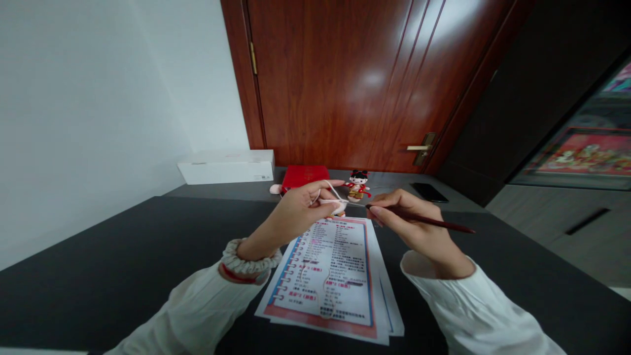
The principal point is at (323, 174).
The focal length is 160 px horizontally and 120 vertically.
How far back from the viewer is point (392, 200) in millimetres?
173

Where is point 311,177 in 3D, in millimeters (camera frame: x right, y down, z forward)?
(-46, 14, 620)

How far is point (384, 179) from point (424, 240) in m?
0.754

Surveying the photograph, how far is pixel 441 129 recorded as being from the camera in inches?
30.34

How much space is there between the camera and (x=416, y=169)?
915 mm

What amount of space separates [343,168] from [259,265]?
816 mm

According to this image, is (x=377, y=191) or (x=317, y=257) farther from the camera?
(x=377, y=191)

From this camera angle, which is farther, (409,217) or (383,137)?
(383,137)

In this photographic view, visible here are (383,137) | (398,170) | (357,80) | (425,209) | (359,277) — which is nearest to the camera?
(425,209)

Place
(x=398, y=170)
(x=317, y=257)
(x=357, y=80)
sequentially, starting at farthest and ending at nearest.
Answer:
(x=398, y=170)
(x=357, y=80)
(x=317, y=257)

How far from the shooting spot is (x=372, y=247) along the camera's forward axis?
1.277 feet

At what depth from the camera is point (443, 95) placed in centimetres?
69.4

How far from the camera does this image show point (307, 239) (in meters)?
0.405

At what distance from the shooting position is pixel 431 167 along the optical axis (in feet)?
2.886

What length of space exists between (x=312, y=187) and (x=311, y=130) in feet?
2.254

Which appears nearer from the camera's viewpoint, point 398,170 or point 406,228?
point 406,228

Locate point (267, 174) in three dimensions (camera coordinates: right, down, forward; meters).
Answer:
(-0.250, -0.004, 0.698)

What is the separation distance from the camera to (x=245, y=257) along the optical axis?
170mm

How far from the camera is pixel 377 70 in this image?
2.161 ft

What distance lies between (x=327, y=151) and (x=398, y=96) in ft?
1.531

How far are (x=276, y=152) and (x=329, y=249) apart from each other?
72.5cm

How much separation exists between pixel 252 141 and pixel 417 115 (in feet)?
2.795

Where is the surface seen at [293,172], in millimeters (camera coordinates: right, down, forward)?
(-121, -11, 636)
